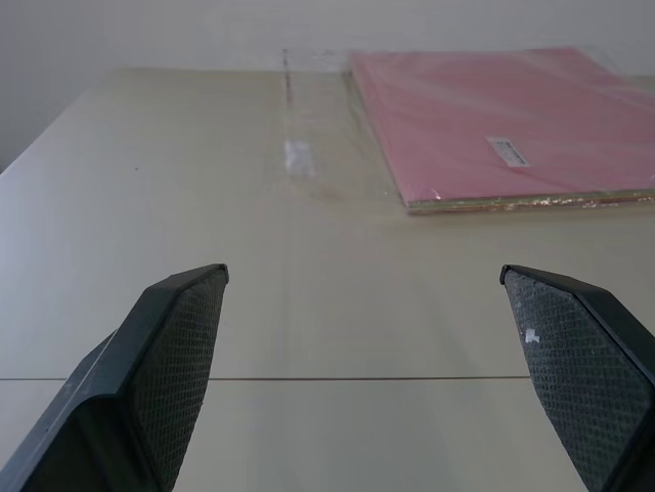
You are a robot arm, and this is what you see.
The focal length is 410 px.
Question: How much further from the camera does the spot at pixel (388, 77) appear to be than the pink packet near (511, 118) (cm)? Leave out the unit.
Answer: 7.2

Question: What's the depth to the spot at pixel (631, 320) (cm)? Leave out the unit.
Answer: 6.7

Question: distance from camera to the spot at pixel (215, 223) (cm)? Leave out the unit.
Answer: 28.4

